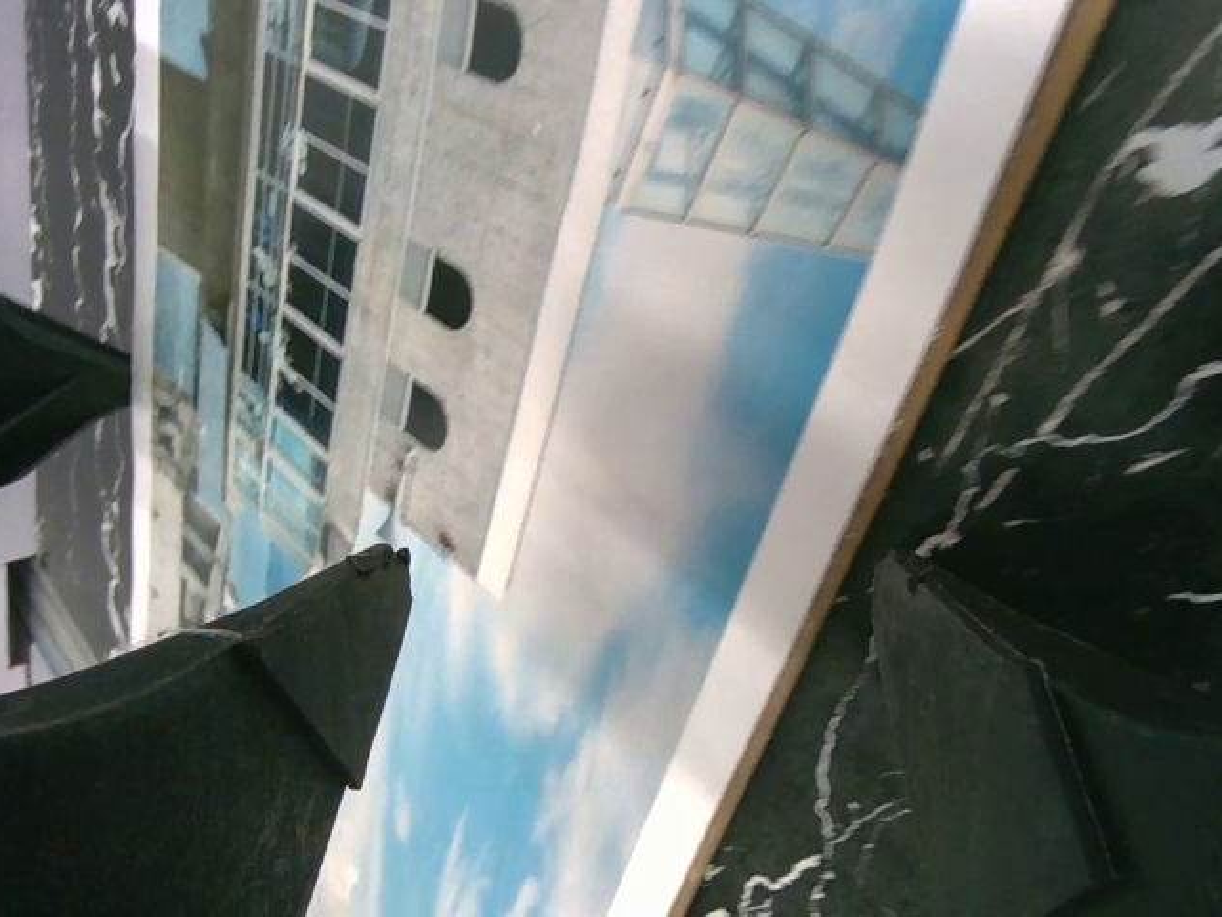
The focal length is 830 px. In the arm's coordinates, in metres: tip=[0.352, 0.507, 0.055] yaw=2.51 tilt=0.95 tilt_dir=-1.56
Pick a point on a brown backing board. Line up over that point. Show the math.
Brown backing board: at (881, 476)
Going straight down, the gripper lands at: (724, 535)
Gap right in the picture: about 0.032 m
Gap up in the picture: about 0.016 m
Picture right, in the arm's axes = (cos(yaw), sin(yaw)) = (cos(2.51), sin(2.51)) = (-0.807, 0.590)
Picture up, in the arm's axes = (-sin(yaw), cos(yaw)) = (-0.590, -0.807)
Move = gap right * picture right + gap up * picture up = 0.032 * (-0.807, 0.590) + 0.016 * (-0.590, -0.807) = (-0.035, 0.006) m
New position = tip + move = (0.352, 0.507) + (-0.035, 0.006) = (0.317, 0.513) m
Distance to move = sqrt((-0.035)^2 + 0.006^2) = 0.036 m
Lined up before the move (within 0.02 m)? 0.036 >= 0.02, so no
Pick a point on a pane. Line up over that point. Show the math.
Pane: at (346, 42)
Going straight down, the gripper lands at: (724, 535)
Gap right in the picture: about -0.122 m
Gap up in the picture: about 0.120 m
Picture right, in the arm's axes = (cos(yaw), sin(yaw)) = (cos(2.51), sin(2.51)) = (-0.807, 0.590)
Picture up, in the arm's axes = (-sin(yaw), cos(yaw)) = (-0.590, -0.807)
Move = gap right * picture right + gap up * picture up = -0.122 * (-0.807, 0.590) + 0.120 * (-0.590, -0.807) = (0.028, -0.169) m
New position = tip + move = (0.352, 0.507) + (0.028, -0.169) = (0.380, 0.338) m
Distance to move = sqrt(0.028^2 + (-0.169)^2) = 0.171 m
Lined up before the move (within 0.02 m)? 0.171 >= 0.02, so no
